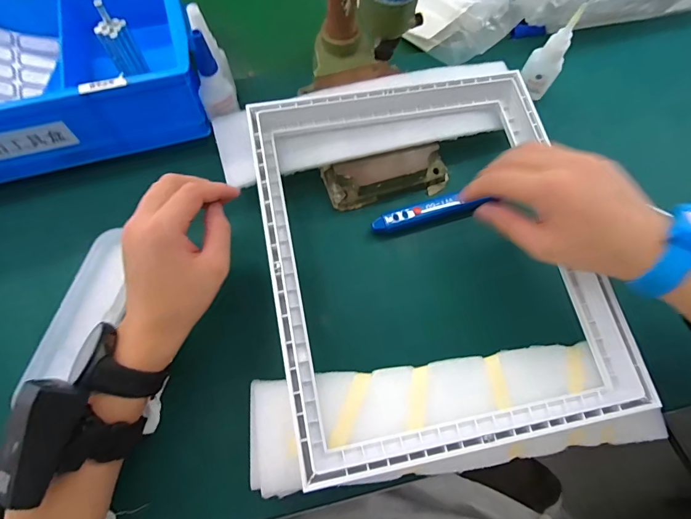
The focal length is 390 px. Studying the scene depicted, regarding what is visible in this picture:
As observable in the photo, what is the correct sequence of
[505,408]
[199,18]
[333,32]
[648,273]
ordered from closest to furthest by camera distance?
[648,273]
[505,408]
[199,18]
[333,32]

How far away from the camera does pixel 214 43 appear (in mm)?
379

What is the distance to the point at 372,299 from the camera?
39.0 centimetres

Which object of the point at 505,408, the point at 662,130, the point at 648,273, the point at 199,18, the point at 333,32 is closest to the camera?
the point at 648,273

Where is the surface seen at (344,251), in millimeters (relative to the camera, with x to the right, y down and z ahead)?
(-1, -8, 402)

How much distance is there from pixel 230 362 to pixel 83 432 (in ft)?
0.46

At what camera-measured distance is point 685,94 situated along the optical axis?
470mm

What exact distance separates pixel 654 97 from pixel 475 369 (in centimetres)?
41.4

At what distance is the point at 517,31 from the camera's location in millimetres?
490

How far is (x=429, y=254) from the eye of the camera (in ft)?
1.32

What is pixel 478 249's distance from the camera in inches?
15.47

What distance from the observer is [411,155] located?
394 millimetres

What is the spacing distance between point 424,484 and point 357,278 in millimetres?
258

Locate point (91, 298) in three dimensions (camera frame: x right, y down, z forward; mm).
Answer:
(-240, 37, 373)

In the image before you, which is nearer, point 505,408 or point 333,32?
point 505,408

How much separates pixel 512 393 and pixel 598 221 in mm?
148

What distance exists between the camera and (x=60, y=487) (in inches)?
10.05

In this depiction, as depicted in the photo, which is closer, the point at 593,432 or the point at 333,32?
the point at 593,432

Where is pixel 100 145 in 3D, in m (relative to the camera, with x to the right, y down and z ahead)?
(-0.242, -0.113, 0.388)

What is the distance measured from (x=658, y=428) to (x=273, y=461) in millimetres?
308

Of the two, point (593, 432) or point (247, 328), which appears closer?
point (593, 432)

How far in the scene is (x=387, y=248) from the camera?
0.41m

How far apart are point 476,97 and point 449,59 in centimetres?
9.7
